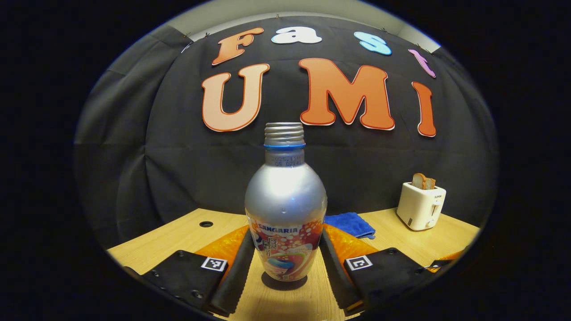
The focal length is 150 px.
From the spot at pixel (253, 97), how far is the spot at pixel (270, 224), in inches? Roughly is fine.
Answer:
20 inches
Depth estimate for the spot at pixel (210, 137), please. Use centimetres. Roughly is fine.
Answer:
50 centimetres
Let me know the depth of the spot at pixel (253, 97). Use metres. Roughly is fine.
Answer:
0.46 metres
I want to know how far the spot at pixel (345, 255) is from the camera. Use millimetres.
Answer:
75 millimetres
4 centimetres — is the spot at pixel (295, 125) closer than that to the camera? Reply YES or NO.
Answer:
NO
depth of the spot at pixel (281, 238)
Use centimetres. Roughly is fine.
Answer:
9 centimetres
